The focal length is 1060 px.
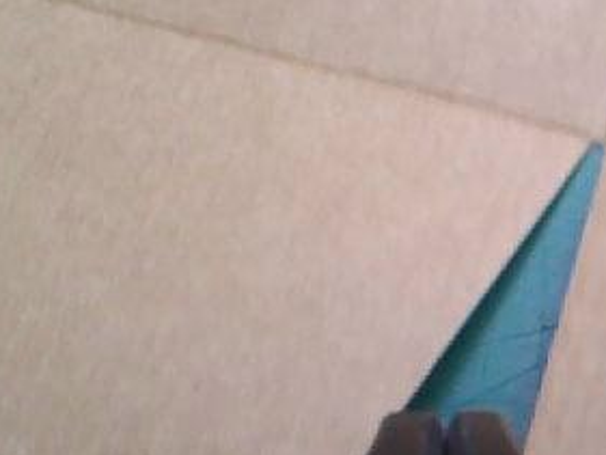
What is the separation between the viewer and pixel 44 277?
25.4 cm

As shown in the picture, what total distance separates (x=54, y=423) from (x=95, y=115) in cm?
7.0

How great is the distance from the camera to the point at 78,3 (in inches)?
10.21

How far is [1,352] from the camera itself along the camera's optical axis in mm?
255

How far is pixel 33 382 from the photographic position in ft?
0.82

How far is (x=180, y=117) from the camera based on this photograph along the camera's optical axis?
24.7 centimetres

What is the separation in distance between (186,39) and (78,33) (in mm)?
28

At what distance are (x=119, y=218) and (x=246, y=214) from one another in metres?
0.03

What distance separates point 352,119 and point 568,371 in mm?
71

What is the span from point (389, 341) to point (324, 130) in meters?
0.05

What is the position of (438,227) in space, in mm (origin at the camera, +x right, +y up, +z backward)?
(28, 0, -222)

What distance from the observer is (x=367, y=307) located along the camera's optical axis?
8.87 inches

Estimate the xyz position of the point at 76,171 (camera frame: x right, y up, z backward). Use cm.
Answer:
(-5.2, 1.3, -25.5)

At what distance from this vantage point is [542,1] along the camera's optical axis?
218 mm

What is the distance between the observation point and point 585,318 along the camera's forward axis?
20.9 centimetres

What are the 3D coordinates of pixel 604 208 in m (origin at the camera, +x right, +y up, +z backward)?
(0.061, 0.004, -0.210)

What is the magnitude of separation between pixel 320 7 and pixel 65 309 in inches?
3.52

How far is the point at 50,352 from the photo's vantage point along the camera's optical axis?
9.86 inches
